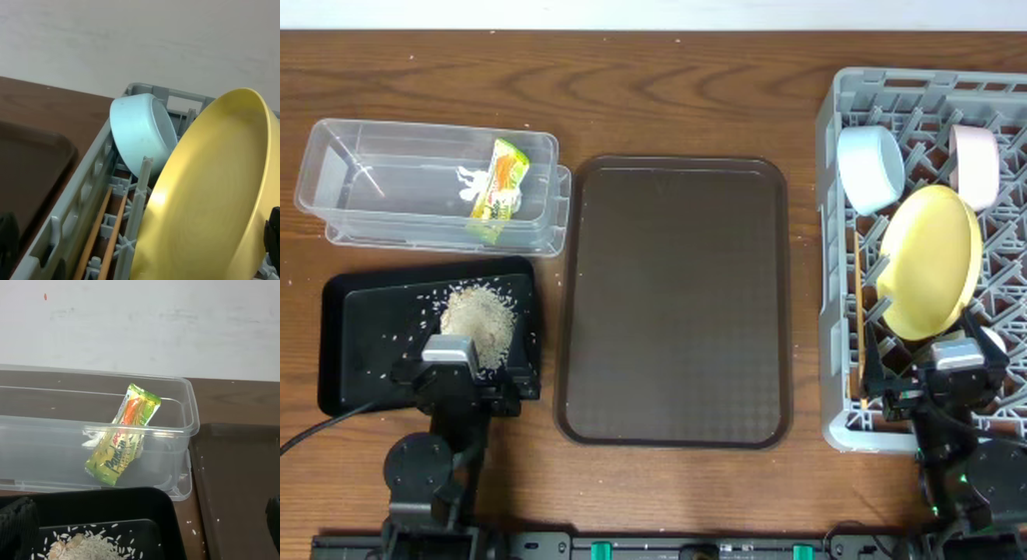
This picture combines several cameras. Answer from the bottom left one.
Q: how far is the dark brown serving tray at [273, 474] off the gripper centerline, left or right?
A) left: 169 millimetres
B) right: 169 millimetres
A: B
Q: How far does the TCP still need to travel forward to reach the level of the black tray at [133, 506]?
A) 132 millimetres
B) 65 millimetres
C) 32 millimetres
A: A
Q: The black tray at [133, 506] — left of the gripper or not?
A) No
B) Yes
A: B
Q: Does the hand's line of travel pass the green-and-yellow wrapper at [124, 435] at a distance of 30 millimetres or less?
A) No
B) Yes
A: A
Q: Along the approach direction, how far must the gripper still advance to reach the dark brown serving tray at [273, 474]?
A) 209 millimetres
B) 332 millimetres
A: A
